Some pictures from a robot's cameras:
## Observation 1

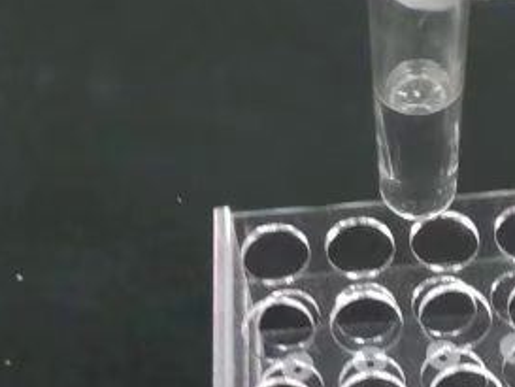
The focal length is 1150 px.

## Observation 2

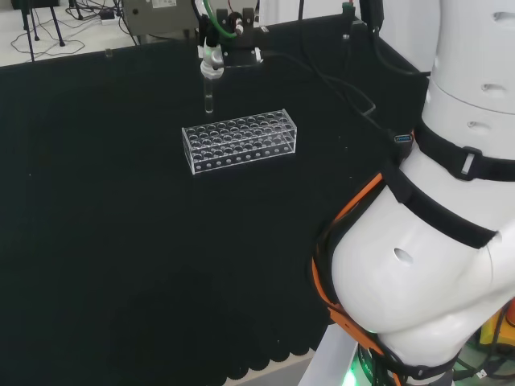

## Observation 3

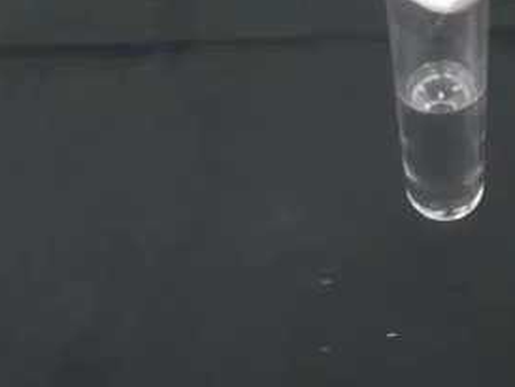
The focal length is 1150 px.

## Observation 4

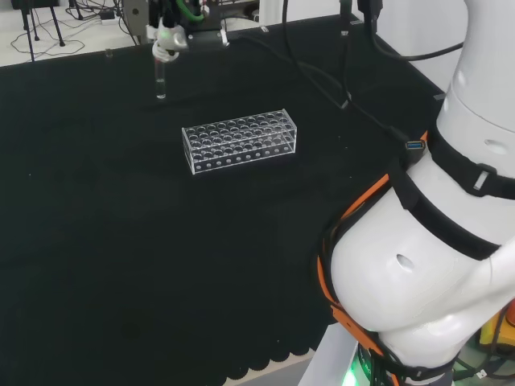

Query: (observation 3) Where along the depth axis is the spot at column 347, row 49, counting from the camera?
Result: 587 mm.
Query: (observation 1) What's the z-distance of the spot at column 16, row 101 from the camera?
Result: 470 mm.
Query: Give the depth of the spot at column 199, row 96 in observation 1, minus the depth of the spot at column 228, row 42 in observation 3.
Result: -147 mm.
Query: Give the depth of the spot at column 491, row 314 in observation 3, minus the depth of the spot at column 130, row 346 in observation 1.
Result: 72 mm.
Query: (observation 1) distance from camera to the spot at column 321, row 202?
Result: 424 mm.
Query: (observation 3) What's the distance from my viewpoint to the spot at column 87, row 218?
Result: 541 mm.
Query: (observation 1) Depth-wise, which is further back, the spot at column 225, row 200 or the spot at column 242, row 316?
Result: The spot at column 225, row 200.
